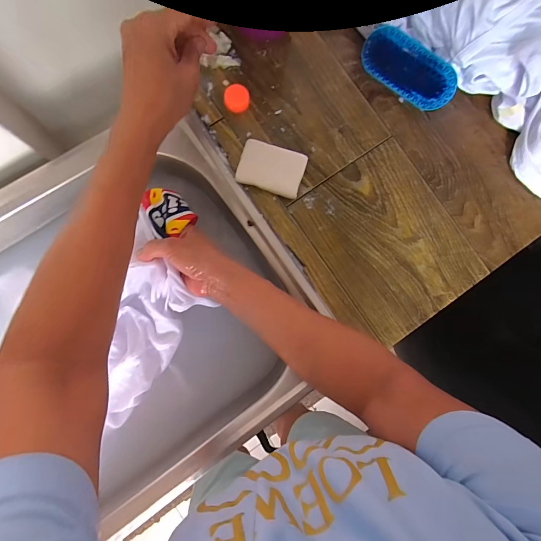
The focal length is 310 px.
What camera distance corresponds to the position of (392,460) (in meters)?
0.21

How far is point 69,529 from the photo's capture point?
0.16 metres

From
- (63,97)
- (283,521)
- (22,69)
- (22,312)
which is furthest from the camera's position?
(63,97)

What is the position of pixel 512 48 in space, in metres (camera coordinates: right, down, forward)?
(0.278, -0.255, 0.351)

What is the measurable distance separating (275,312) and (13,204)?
0.33 metres

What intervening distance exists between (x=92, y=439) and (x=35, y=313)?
101 mm

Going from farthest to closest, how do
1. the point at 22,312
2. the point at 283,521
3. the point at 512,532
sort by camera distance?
the point at 22,312
the point at 283,521
the point at 512,532

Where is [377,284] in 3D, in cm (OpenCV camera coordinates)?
(13.6, 1.8, 38.6)

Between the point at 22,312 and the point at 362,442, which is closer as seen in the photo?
the point at 22,312

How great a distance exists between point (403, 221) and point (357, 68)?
21.6 cm

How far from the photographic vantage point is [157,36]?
0.824ft

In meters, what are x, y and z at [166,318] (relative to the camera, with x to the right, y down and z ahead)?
(-0.132, 0.062, 0.389)

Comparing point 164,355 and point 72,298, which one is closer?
point 72,298

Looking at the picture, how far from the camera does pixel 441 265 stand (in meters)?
0.40

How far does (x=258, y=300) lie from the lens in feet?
1.10

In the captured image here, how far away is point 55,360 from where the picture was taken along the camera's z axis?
0.718 feet

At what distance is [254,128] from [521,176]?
35.6 centimetres

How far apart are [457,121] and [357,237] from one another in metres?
0.22

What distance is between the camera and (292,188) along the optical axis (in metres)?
0.38

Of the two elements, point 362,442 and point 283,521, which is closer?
point 283,521

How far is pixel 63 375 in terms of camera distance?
21.9cm

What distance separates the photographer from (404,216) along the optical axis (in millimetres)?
398

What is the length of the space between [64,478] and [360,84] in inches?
19.57
